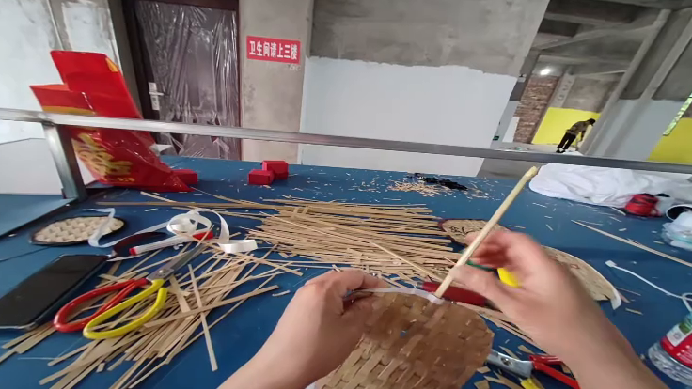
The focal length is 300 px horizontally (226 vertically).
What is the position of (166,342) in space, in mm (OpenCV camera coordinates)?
(-215, 235, 348)

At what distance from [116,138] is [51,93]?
15.4cm

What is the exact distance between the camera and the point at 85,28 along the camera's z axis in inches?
87.90

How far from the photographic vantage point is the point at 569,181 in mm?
1250

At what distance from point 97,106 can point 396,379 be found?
868mm

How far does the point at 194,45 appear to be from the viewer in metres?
2.567

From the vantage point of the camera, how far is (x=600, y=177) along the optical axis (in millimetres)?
1198

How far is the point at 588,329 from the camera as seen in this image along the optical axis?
0.185 meters

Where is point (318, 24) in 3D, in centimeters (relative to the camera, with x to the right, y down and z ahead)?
(-24.4, -200.7, 260.0)

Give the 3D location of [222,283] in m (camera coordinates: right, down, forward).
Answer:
(-0.195, 0.187, 0.460)

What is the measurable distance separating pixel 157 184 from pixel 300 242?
502 mm

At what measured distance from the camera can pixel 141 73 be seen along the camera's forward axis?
270.7 centimetres

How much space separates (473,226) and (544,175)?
75.9 cm

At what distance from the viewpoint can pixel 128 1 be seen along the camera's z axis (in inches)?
91.03

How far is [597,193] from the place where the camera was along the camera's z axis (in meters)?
1.202

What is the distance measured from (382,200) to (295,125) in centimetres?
197.3

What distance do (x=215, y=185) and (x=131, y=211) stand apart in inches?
11.00

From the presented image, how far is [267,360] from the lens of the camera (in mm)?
188
